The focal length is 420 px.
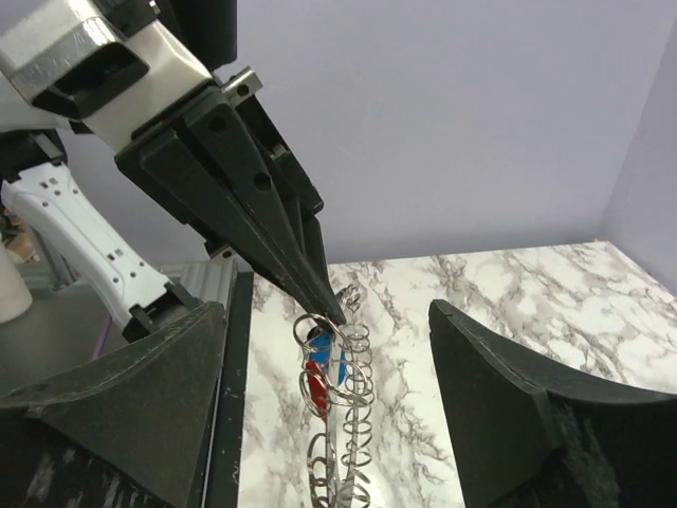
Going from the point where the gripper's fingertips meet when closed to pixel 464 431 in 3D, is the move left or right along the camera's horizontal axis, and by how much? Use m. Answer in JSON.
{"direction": "right", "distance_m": 0.038}

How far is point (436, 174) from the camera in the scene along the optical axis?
2.446ft

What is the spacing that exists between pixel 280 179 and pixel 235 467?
369 millimetres

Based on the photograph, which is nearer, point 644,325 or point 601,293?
point 644,325

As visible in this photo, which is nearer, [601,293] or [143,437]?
[143,437]

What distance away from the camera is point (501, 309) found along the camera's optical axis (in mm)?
666

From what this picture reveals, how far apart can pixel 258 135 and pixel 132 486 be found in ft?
0.612

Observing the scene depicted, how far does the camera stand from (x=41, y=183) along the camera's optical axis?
43.8 centimetres

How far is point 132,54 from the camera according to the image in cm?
16.6

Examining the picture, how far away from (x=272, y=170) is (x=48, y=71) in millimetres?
106

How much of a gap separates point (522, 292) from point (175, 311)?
0.547 m

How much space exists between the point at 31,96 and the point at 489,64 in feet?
2.159

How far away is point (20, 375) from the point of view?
1.849 ft

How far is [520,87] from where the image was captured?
26.72 inches

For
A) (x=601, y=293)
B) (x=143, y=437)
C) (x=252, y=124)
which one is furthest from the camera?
(x=601, y=293)

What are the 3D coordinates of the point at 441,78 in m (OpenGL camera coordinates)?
(0.159, 0.281, -0.655)

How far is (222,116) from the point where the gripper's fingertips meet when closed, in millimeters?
102

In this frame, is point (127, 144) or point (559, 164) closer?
point (127, 144)

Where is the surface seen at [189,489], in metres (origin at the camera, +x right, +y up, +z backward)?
(-0.043, -0.066, -0.116)

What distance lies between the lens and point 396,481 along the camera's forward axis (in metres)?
0.443

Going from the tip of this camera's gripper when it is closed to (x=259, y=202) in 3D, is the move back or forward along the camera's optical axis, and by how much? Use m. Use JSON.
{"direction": "forward", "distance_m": 0.053}

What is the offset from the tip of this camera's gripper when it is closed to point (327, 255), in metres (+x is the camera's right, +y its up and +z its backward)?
(-0.021, 0.021, -0.660)

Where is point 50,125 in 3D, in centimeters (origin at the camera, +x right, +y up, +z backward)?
(-26.3, 11.8, -37.1)

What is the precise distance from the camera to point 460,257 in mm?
788

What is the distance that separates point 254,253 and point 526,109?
661 mm

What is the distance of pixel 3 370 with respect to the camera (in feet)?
1.867

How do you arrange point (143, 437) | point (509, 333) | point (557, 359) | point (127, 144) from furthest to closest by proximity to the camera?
point (509, 333), point (557, 359), point (127, 144), point (143, 437)
